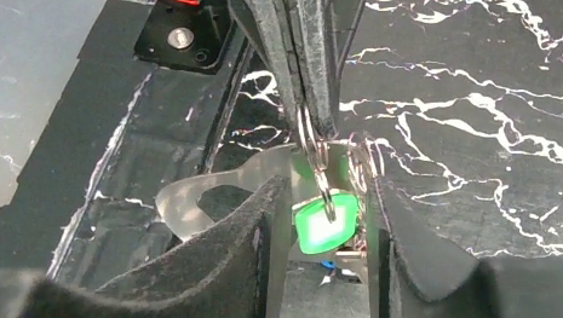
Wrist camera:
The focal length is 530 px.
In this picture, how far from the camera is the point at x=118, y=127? It's roughly 15.8 in from the lens.
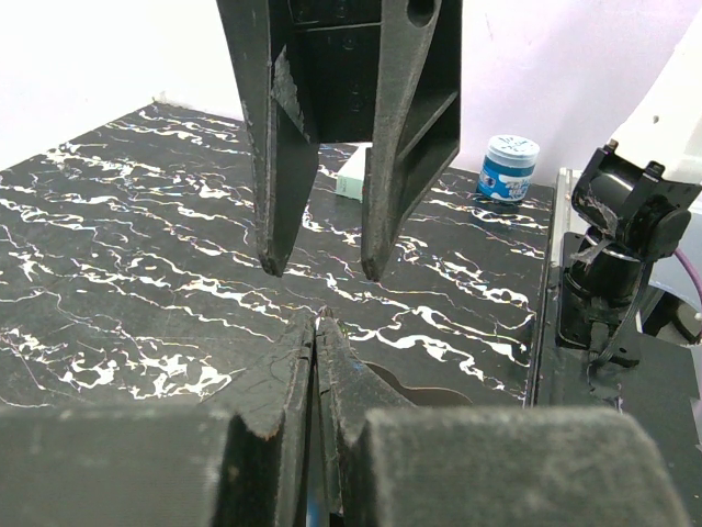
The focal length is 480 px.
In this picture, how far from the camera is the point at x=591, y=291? It's roughly 18.7 in from the lens.
